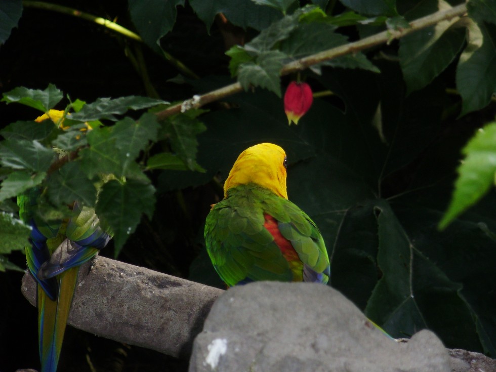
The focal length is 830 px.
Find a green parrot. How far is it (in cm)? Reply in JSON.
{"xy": [263, 225], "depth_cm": 99.1}
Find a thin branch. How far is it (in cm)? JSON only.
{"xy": [321, 56], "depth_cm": 74.8}
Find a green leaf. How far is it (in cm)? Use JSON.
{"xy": [323, 42], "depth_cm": 74.5}
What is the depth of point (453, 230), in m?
1.407
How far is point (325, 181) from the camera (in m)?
1.463
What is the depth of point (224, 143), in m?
1.423
